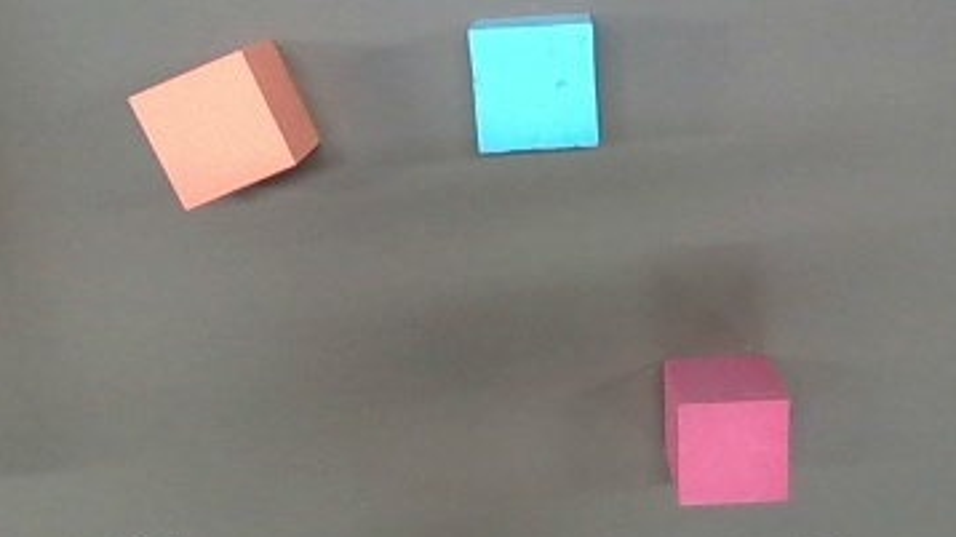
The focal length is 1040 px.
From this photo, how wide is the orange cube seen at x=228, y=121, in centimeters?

about 7.7 centimeters

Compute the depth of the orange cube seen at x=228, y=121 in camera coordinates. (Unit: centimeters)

about 48.9 centimeters

